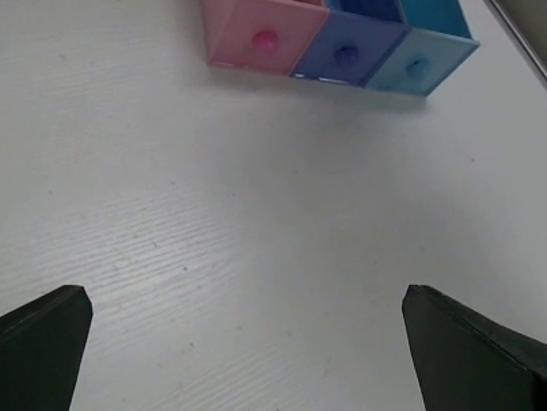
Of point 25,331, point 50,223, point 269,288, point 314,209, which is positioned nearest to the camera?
point 25,331

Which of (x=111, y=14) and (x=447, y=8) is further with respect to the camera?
(x=447, y=8)

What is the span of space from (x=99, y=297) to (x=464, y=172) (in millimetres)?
348

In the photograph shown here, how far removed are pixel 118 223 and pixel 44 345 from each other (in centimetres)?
23.0

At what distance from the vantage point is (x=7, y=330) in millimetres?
105

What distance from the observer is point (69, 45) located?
1.283ft

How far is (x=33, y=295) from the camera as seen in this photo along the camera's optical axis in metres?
0.302

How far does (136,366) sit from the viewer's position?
12.05 inches

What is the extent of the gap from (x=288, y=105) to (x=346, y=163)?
0.226 ft

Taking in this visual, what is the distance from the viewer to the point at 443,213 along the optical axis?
46.3 cm

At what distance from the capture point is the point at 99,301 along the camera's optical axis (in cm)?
31.5

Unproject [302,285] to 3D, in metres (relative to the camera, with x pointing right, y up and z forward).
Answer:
(0.020, -0.057, 0.375)

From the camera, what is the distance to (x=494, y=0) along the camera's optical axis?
0.683 metres

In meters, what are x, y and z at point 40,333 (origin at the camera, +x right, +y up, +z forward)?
(-0.052, -0.029, 0.116)

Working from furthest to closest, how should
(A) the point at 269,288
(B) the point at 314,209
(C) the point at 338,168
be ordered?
(C) the point at 338,168, (B) the point at 314,209, (A) the point at 269,288

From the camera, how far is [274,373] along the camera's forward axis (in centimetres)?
33.7

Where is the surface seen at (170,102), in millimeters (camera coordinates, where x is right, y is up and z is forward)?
(-78, 77, 403)

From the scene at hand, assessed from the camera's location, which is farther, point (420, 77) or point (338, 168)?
point (420, 77)

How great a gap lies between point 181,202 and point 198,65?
12.6 cm

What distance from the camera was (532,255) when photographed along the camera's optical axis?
0.483 meters

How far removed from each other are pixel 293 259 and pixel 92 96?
0.603 ft

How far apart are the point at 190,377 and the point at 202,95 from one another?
21.6 cm
